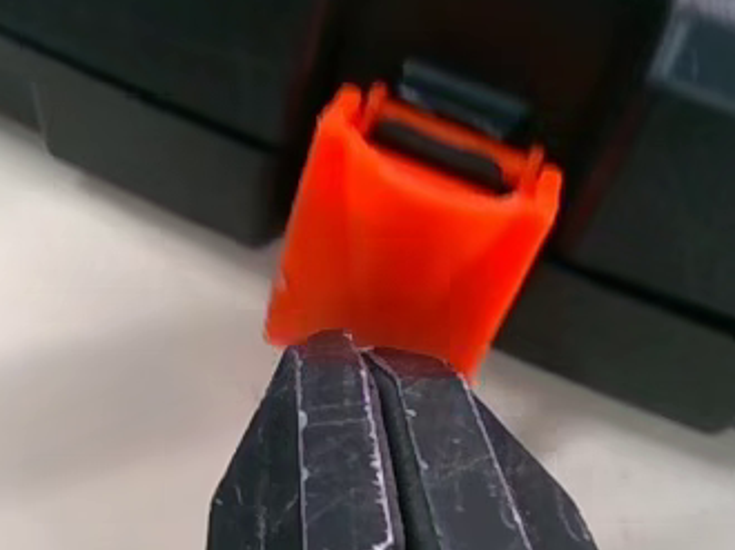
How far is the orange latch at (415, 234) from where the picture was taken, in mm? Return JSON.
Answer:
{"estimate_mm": 101}
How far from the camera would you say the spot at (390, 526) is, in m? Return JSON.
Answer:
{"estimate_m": 0.063}
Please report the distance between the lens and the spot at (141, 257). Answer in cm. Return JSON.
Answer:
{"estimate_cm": 14.2}
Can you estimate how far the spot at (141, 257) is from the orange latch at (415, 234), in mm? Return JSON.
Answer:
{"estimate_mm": 59}
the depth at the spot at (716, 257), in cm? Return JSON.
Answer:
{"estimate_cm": 10.7}
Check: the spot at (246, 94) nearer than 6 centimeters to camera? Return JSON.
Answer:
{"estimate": false}
